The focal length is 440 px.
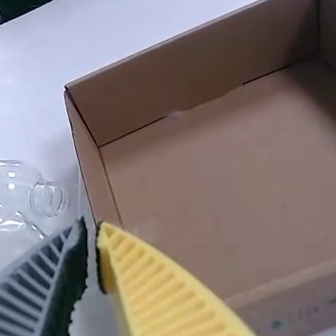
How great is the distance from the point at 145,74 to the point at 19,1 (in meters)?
0.345

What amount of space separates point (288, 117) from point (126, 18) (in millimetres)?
179

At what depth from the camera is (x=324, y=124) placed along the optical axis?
24.7cm

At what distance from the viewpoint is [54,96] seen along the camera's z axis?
31.8 centimetres

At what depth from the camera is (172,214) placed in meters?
0.230

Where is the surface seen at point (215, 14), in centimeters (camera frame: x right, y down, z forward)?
(3.6, -11.8, 34.1)

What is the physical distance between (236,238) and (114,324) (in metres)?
0.069

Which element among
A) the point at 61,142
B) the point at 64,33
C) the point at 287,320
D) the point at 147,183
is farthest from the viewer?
the point at 64,33

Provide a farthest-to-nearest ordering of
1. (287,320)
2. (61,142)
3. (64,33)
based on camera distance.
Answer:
1. (64,33)
2. (61,142)
3. (287,320)

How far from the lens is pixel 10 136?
0.984 ft

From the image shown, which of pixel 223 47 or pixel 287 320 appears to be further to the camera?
pixel 223 47

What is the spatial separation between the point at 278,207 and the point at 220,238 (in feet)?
0.106

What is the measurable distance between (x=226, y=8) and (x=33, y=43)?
166 mm

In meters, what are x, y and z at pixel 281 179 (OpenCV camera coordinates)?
(0.057, 0.005, 0.231)

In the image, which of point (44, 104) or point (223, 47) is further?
point (44, 104)

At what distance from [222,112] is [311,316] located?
0.438ft

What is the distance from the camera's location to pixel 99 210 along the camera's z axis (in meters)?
0.182

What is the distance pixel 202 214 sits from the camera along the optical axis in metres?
0.227

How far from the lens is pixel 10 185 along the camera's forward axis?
27.0cm

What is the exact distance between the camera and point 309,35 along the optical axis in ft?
0.864

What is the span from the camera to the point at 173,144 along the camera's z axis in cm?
26.0

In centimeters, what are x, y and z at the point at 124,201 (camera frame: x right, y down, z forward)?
(-2.4, 1.9, 24.1)

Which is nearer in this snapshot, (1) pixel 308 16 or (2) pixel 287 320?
(2) pixel 287 320
